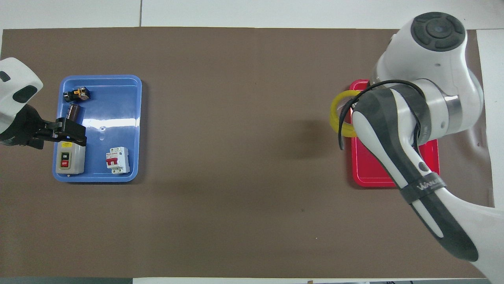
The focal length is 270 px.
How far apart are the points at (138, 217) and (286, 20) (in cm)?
79.3
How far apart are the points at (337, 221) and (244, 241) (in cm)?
29.2
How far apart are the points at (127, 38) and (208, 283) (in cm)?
81.9
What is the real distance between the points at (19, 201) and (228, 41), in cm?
83.3
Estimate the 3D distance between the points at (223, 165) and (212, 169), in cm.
3.9
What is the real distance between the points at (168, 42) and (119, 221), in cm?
58.9
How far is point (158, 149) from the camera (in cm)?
85.3
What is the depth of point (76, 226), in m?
0.823
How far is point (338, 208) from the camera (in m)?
0.837
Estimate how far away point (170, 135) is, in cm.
86.1
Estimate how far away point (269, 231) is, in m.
0.828
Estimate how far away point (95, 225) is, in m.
0.820
